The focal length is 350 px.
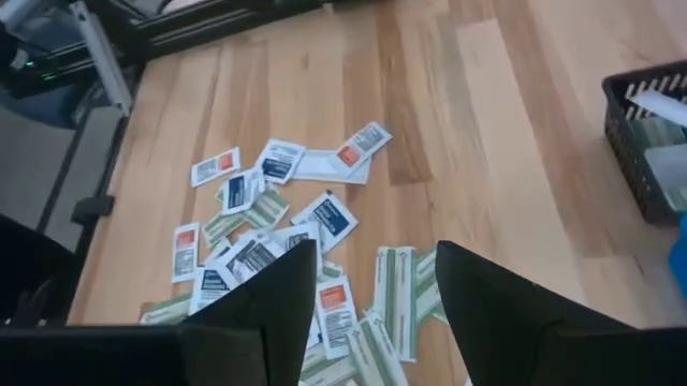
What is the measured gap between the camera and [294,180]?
1.187 ft

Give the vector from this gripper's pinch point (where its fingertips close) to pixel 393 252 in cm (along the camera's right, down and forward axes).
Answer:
(3.1, 3.2, 18.6)

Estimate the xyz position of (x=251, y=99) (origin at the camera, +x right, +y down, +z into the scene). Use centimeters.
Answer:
(-11.6, -11.8, 43.6)

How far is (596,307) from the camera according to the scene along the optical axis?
23.9 centimetres

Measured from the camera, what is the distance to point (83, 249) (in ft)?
1.35

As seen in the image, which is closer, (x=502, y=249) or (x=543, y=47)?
(x=502, y=249)

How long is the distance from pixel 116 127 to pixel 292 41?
0.927 feet

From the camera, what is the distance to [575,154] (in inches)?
11.32

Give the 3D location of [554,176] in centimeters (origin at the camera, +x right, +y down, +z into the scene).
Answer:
(17.4, -1.4, 28.6)

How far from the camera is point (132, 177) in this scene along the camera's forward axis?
44.0cm

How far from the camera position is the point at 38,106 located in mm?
1164

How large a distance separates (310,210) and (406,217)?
93mm

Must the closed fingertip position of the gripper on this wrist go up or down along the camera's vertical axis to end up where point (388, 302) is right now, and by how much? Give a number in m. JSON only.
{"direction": "down", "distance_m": 0.070}

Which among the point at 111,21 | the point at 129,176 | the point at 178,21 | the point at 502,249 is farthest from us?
the point at 178,21

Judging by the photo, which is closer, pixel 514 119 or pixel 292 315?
pixel 292 315

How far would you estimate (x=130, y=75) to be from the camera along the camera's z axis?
0.52 meters

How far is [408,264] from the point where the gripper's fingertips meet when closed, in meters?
0.19

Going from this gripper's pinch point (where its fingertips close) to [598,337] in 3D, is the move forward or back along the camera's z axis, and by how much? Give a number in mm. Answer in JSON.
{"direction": "back", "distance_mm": 62}

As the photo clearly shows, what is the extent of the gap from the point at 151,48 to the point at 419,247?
0.51 metres

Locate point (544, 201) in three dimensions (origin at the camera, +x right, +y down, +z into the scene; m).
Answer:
(0.162, 0.006, 0.280)

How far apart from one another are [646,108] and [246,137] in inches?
14.52

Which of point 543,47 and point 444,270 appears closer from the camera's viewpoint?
point 444,270

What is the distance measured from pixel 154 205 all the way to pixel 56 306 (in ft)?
0.49

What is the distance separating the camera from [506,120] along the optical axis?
32.0 cm

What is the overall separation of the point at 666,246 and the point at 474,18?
0.28 metres

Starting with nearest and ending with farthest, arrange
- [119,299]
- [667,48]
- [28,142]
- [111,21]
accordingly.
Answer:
[667,48] < [119,299] < [111,21] < [28,142]

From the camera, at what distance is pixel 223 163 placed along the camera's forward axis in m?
0.40
